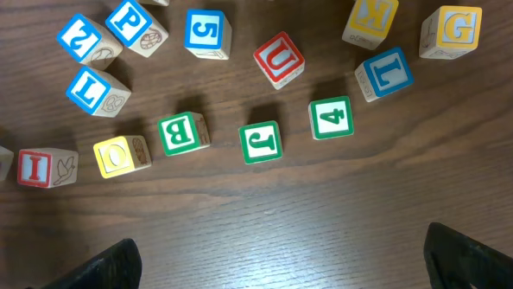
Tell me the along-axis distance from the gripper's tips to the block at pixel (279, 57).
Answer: 15.5 centimeters
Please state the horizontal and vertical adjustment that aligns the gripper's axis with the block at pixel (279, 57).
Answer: right by 0.3 centimeters, up by 4.9 centimeters
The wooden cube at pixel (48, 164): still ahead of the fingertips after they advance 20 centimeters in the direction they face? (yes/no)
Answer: no
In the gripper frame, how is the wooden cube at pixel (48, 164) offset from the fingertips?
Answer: left by 19.1 centimeters, down by 3.4 centimeters, forward by 13.6 centimeters
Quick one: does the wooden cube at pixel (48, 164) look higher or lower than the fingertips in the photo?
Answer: higher
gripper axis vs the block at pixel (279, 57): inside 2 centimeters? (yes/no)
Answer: no
